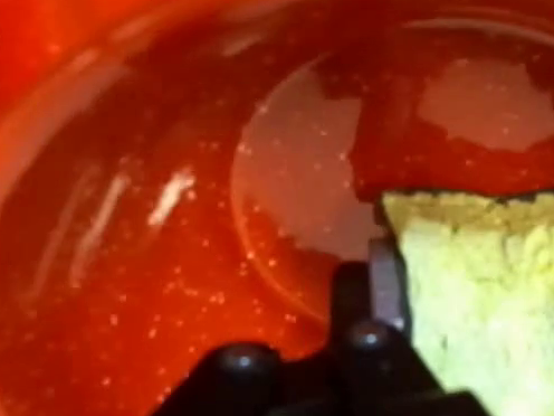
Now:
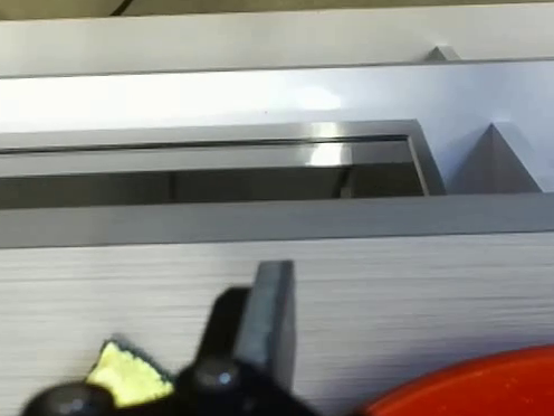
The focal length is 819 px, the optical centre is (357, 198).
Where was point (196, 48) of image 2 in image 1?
out of view
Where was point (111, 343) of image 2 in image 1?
out of view
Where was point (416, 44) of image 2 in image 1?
out of view
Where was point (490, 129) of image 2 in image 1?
out of view
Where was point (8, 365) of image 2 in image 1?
out of view
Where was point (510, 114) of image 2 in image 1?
out of view
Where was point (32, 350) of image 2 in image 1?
out of view
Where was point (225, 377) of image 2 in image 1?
on the gripper
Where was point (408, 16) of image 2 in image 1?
out of view
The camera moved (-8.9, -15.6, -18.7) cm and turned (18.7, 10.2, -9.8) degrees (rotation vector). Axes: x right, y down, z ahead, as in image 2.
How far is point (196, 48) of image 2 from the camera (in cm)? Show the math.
Same point in image 1: out of view, so can't triangulate
Depth by eye ≈ 106.1 cm
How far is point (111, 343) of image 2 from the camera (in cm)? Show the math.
Same point in image 1: out of view, so can't triangulate
Depth by eye ≈ 28.9 cm
